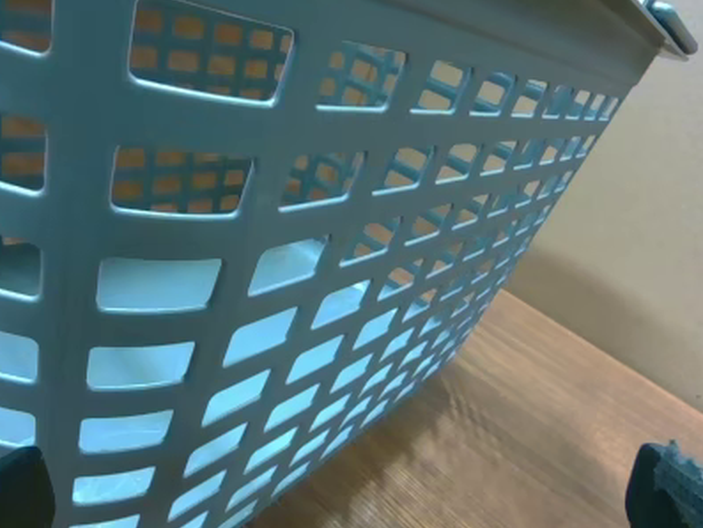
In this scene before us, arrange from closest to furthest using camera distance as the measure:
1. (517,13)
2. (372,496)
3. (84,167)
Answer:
(84,167) → (517,13) → (372,496)

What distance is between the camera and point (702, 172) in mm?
539

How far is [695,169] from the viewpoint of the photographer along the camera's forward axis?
21.32 inches

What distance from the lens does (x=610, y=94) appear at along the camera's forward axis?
27.2cm

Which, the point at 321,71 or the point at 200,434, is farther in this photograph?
the point at 200,434

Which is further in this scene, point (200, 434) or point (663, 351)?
point (663, 351)

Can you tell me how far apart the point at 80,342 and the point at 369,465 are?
10.95 inches

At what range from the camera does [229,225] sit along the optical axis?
0.378 feet

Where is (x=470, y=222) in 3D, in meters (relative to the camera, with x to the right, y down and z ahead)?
(0.048, -0.017, 0.232)

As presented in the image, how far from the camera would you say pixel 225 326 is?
137mm

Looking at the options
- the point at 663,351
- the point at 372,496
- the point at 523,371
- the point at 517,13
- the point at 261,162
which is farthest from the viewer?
the point at 663,351

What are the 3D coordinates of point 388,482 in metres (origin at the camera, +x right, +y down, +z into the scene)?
(0.023, 0.134, 0.349)

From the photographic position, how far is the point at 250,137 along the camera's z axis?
105mm

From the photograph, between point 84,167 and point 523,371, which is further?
point 523,371

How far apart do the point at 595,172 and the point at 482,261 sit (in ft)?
1.214

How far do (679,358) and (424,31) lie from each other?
56.7 centimetres

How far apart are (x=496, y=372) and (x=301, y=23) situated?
17.65 inches

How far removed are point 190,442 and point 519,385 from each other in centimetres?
39.3

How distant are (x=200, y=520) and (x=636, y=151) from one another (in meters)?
0.537

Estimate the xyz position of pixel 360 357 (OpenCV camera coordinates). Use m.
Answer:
(0.003, 0.036, 0.225)

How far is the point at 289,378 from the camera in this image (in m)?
0.190

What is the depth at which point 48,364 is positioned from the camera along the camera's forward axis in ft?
0.361

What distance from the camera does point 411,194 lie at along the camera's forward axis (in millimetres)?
171
